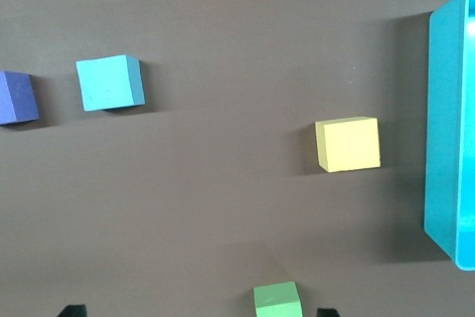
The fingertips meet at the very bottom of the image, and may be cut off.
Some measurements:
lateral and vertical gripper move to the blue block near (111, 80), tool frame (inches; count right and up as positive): -5.1, 5.4
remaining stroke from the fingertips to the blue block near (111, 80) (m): 0.317
